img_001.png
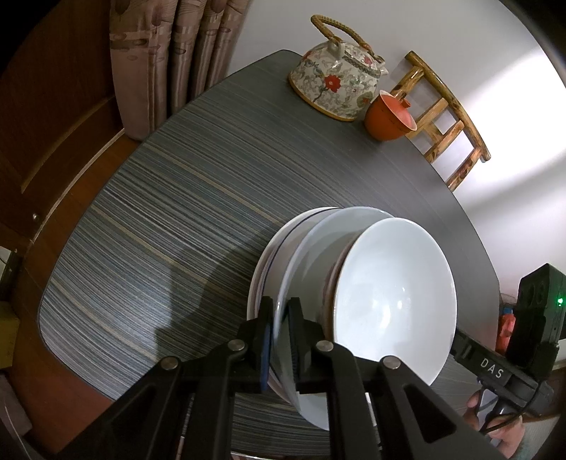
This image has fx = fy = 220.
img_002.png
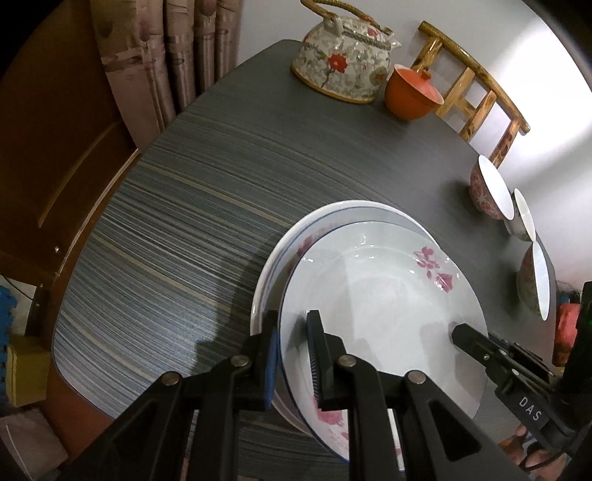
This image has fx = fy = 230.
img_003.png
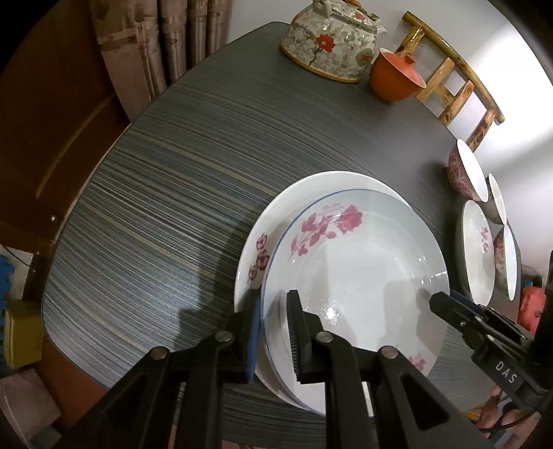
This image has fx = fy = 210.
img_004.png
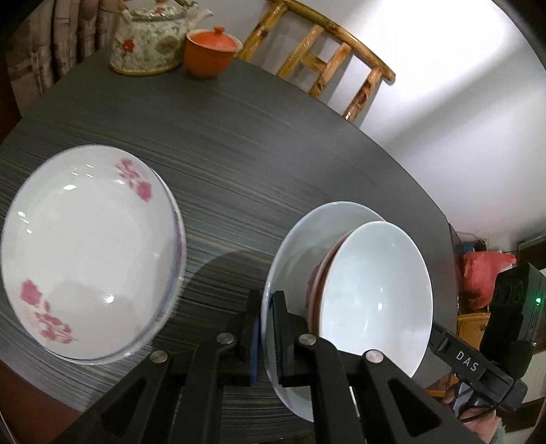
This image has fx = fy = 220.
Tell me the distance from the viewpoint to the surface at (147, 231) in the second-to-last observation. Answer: 0.14 m
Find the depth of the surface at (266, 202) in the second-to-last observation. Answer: 0.16 m
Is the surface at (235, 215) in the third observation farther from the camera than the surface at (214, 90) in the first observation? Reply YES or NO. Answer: NO
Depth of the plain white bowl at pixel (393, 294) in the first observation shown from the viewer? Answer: 0.14 m
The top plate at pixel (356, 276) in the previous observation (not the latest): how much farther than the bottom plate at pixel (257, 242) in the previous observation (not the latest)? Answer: 0.03 m
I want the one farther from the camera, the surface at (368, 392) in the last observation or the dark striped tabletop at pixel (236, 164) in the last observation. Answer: the dark striped tabletop at pixel (236, 164) in the last observation
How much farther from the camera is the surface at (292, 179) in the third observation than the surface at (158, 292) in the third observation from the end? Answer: 0.03 m
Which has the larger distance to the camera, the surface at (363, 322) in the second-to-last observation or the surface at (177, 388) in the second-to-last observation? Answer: the surface at (363, 322) in the second-to-last observation
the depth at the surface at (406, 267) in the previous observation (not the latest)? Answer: 0.16 m
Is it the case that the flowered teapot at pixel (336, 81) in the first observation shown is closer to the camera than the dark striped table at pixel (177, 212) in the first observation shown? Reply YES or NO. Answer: NO
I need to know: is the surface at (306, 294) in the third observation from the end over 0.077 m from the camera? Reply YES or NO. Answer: YES
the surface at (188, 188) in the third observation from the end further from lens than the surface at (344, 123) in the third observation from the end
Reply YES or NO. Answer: NO
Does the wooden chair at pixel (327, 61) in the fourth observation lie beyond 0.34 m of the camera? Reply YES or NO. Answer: YES
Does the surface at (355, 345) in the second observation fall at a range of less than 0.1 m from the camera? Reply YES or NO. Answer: NO
